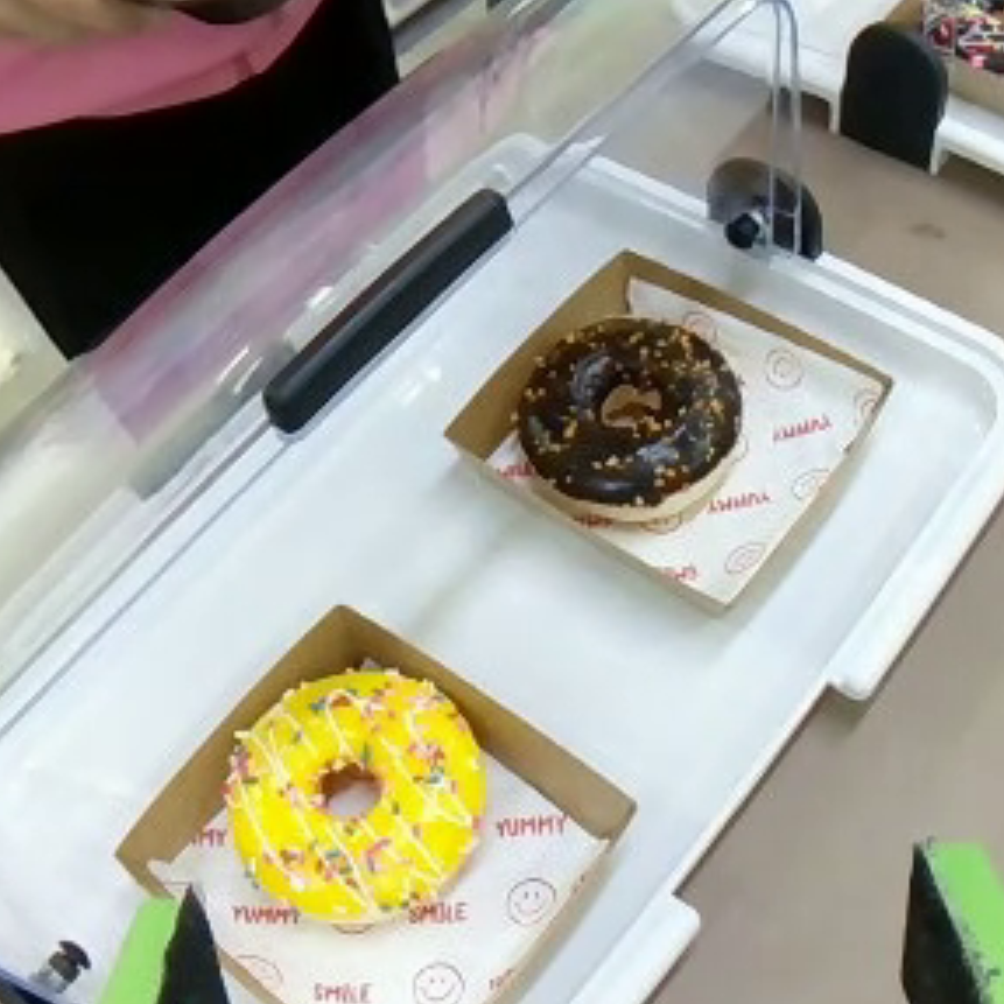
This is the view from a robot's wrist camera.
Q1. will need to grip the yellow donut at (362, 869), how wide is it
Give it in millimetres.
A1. 90 mm

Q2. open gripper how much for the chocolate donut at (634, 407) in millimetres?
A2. 92 mm

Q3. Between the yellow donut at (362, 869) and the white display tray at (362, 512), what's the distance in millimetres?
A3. 163 mm

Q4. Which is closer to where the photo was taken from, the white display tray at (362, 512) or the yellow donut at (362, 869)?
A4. the yellow donut

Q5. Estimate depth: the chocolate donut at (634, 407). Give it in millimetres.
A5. 524 mm

